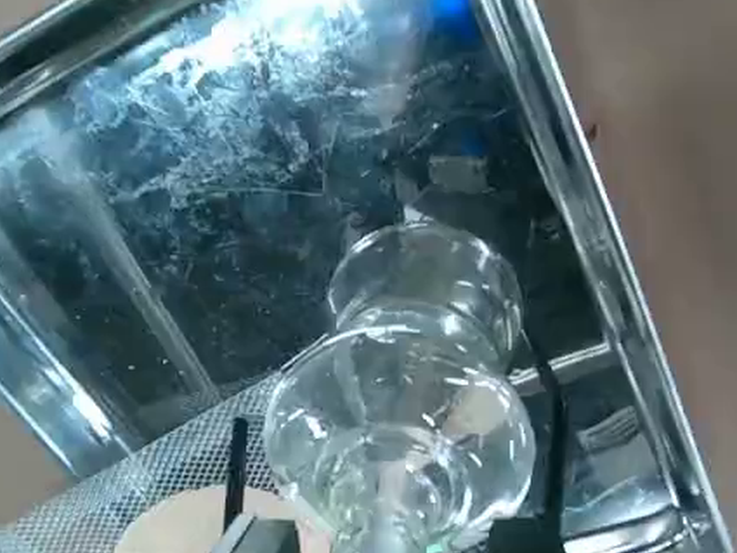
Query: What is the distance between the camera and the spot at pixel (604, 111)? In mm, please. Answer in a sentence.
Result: The spot at pixel (604, 111) is at a depth of 183 mm.
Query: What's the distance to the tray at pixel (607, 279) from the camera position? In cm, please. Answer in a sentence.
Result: The tray at pixel (607, 279) is at a depth of 19.8 cm.
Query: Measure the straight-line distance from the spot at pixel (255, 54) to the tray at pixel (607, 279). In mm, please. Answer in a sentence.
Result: The distance of the spot at pixel (255, 54) from the tray at pixel (607, 279) is about 120 mm.
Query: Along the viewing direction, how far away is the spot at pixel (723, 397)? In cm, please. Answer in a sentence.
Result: The distance from the camera to the spot at pixel (723, 397) is 21.2 cm.
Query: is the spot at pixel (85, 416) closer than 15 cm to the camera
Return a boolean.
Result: false
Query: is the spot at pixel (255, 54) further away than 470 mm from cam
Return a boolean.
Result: false
